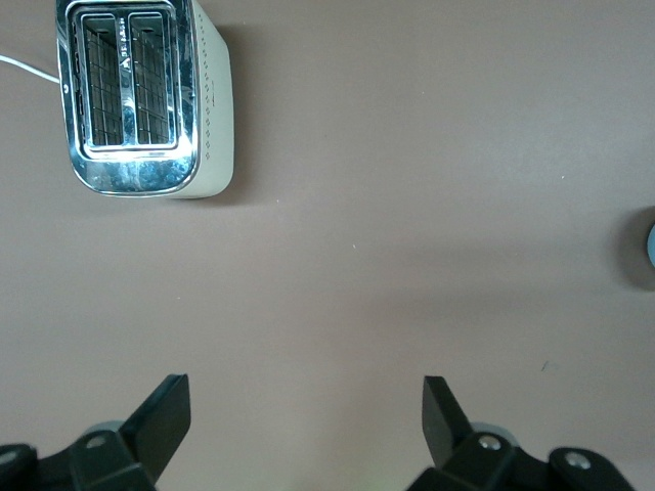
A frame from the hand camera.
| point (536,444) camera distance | 0.670 m |
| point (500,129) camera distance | 0.608 m |
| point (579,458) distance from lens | 0.096 m |
